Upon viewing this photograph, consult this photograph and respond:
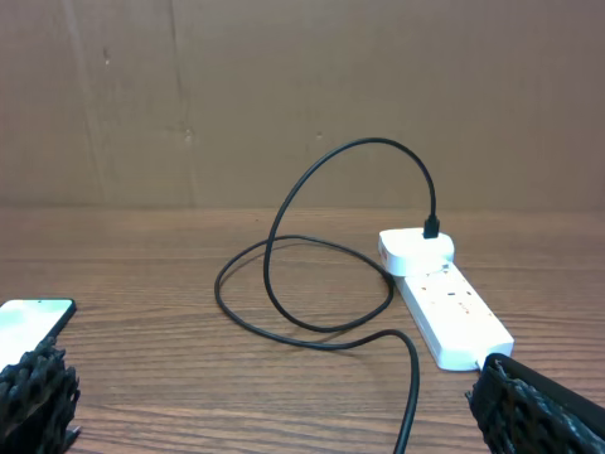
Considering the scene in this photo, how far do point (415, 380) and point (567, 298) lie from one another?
0.217m

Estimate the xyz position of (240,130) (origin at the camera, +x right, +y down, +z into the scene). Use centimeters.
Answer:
(-8.9, -13.7, 57.7)

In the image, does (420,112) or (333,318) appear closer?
(333,318)

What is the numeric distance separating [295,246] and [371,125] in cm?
20.1

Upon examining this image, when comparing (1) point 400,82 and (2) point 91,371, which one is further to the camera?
(1) point 400,82

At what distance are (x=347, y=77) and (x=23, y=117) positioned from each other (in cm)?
47.1

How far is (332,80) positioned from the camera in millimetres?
544

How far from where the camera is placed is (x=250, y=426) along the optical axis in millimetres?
289

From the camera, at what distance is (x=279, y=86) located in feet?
1.803

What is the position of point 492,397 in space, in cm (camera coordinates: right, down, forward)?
(4.2, 3.8, 9.3)

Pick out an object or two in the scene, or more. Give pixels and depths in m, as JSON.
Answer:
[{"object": "cardboard wall", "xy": [259, 87], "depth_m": 0.551}]

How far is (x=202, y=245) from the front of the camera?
524mm

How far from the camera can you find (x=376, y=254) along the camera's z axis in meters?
0.503

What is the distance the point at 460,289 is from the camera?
392mm

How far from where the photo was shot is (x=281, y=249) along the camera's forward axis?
513 millimetres

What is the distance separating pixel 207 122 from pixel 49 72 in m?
0.227

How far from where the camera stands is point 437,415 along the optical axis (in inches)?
11.81
